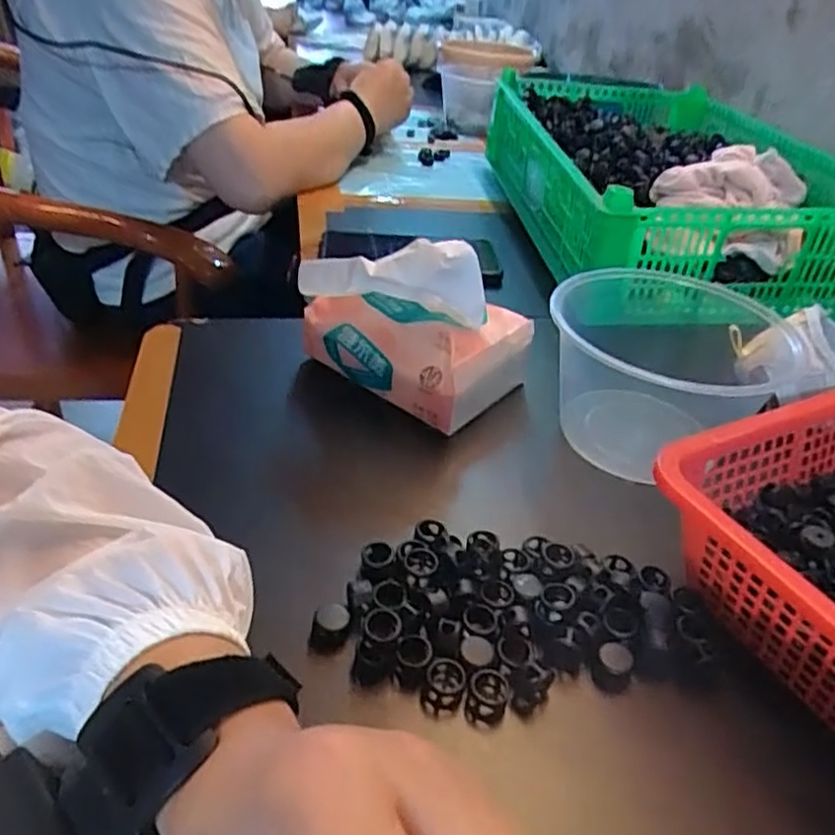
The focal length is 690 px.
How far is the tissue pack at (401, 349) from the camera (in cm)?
45.9
